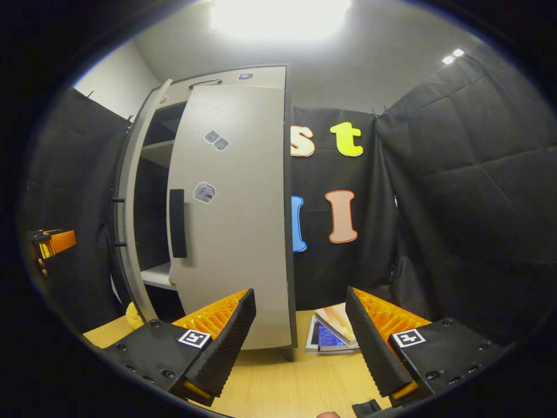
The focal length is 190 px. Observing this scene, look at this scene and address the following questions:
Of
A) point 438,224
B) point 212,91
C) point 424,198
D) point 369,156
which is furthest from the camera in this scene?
point 369,156

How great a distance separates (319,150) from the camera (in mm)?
1088

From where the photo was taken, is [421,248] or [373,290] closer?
[421,248]

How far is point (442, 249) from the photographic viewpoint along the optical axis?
0.55 metres

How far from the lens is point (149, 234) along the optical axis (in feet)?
1.83

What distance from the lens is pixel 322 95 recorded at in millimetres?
1137

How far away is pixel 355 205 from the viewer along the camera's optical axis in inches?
40.98

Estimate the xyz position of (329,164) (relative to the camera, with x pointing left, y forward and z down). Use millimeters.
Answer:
(-310, 1076, -317)

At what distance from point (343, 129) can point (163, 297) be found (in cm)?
144.6

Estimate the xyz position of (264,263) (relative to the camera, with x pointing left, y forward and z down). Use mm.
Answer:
(33, 383, 132)

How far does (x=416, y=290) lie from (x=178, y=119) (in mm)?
1433

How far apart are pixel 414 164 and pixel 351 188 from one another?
427 millimetres

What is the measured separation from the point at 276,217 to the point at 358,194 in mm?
825

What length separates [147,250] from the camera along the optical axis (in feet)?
1.74

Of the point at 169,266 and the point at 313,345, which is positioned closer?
the point at 313,345

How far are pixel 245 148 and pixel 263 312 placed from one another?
16.77 inches

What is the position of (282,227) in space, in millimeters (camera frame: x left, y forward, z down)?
(-8, 400, 45)

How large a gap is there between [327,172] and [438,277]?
0.90 meters

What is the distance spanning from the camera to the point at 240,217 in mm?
377

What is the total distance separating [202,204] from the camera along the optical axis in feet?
1.16

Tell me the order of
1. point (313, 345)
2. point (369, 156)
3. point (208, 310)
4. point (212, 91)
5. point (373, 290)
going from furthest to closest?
point (369, 156) → point (373, 290) → point (313, 345) → point (212, 91) → point (208, 310)

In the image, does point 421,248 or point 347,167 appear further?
point 347,167

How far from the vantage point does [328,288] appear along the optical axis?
3.224 ft
